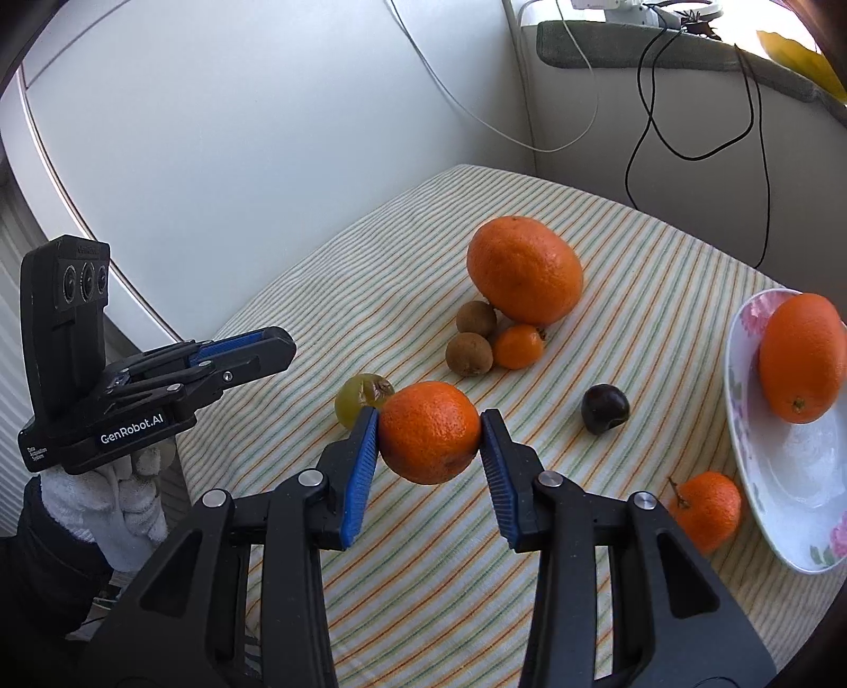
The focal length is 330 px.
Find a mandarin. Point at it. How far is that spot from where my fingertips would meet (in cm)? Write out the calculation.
Where the fingertips would meet: at (428, 425), depth ≈ 12.9 cm
Mandarin: at (429, 432), depth ≈ 9.9 cm
Ahead = object depth - fingertip depth = 9.9 - 12.9 = -3.0 cm
Right of the fingertips ≈ 0.0 cm
Down from the fingertips ≈ -0.6 cm
Total distance = √(ahead² + right² + down²) = √((-3.0)² + 0.0² + (-0.6)²) = 3.1 cm
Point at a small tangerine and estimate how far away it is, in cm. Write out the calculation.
Location: (517, 347)
Edges: (494, 359), (540, 336)
Size in the image = √((540 - 494)² + (359 - 336)²) = 51 px
Real size ≈ 2.9 cm
Distance = focal length × real size / size in the image = 330 × 2.9 / 51 = 18.8 cm
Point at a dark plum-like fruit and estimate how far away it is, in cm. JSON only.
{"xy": [605, 409], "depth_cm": 13.5}
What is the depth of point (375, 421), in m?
0.109
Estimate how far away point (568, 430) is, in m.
0.150
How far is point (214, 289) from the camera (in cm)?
29.8
